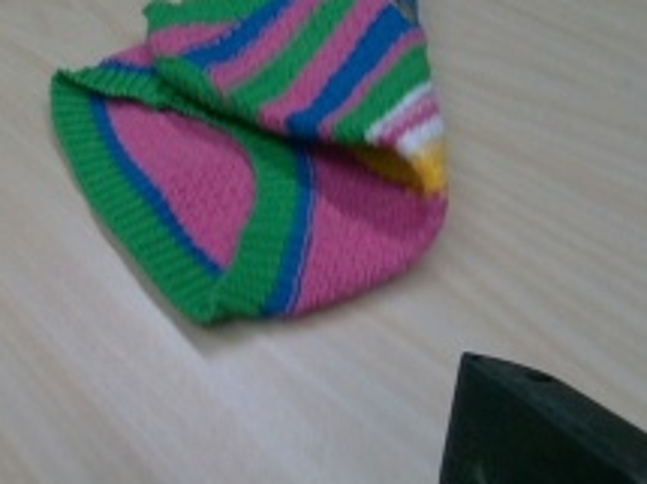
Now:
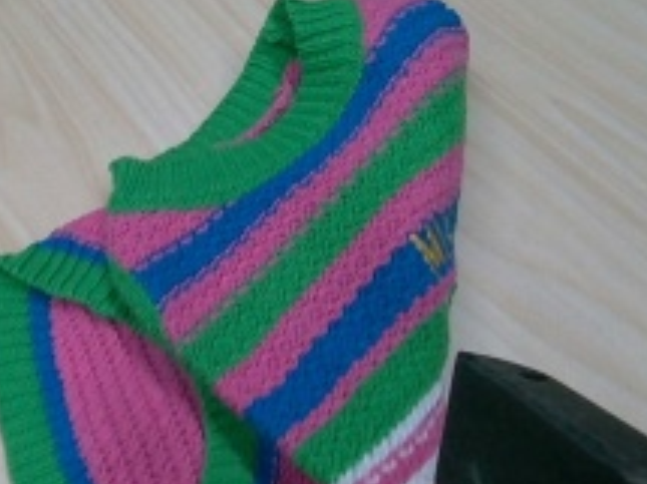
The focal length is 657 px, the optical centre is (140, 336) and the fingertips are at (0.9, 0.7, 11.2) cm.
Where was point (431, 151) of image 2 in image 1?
out of view
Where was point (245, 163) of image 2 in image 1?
out of view
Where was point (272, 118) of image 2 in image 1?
out of view
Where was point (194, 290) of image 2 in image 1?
[229, 64]
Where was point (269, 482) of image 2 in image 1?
[310, 182]
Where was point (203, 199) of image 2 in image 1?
[223, 15]
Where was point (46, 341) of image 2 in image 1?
[109, 128]
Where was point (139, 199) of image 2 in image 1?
[173, 20]
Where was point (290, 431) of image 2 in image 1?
[325, 117]
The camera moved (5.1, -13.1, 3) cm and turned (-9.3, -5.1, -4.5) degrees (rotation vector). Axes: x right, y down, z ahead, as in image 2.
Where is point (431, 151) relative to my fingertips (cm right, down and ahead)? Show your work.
Match in image 1: out of view, so can't triangulate
Estimated depth ≈ 20.1 cm
Right of the camera = (x - centre x) * depth / focal length = (431 - 140) * 20.1 / 657 = 8.9 cm
Down from the camera = (y - centre y) * depth / focal length = (151 - 336) * 20.1 / 657 = -5.7 cm
From the fingertips = (right, down, depth) - fingertips = (8.9, -5.7, 20.1) - (0.9, 0.7, 11.2) = (8.0, -6.4, 8.9) cm
Between the fingers? no
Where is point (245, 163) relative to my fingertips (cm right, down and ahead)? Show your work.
Match in image 1: out of view, so can't triangulate
Estimated depth ≈ 22.3 cm
Right of the camera = (x - centre x) * depth / focal length = (245 - 140) * 22.3 / 657 = 3.6 cm
Down from the camera = (y - centre y) * depth / focal length = (163 - 336) * 22.3 / 657 = -5.9 cm
From the fingertips = (right, down, depth) - fingertips = (3.6, -5.9, 22.3) - (0.9, 0.7, 11.2) = (2.7, -6.6, 11.1) cm
Between the fingers? no
